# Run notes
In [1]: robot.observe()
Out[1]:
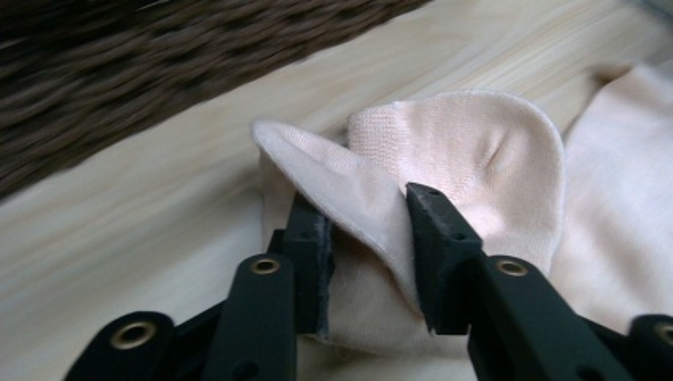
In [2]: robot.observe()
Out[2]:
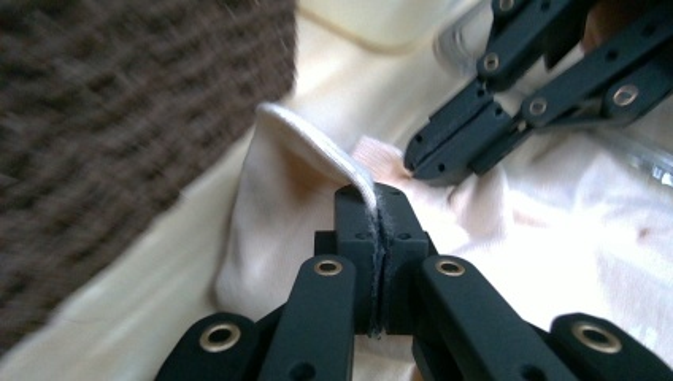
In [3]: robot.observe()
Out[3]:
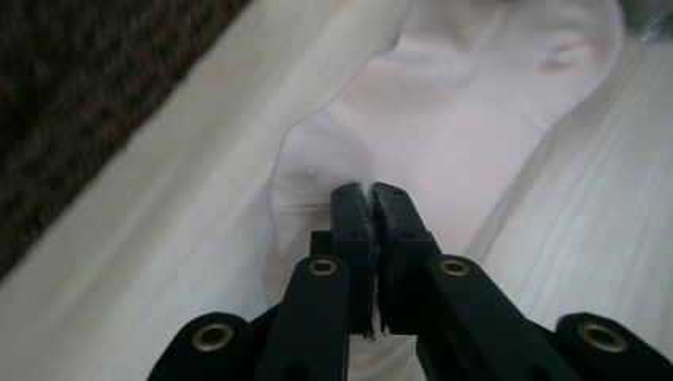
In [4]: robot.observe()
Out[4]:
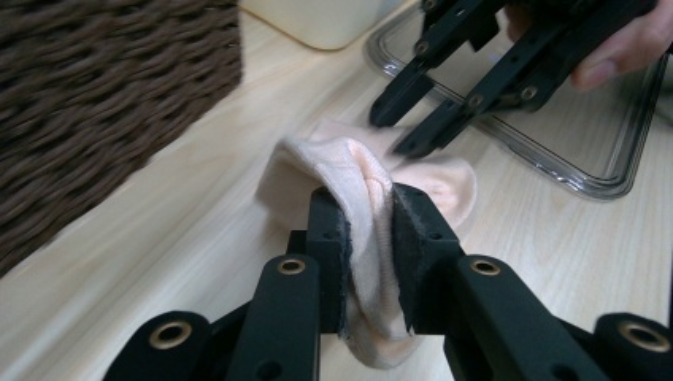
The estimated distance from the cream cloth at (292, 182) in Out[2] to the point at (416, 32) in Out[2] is 147 mm.
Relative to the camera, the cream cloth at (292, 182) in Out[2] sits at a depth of 112 mm.
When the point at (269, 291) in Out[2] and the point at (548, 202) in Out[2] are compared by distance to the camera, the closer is the point at (269, 291) in Out[2].
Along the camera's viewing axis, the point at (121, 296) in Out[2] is 113 mm out.
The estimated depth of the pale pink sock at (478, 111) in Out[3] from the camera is 164 mm.
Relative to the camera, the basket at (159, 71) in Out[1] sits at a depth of 116 mm.
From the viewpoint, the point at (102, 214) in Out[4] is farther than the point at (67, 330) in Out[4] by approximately 26 mm.
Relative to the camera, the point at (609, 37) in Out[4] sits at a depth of 139 mm.
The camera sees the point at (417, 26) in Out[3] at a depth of 175 mm.
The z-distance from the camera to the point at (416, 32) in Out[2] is 207 mm.
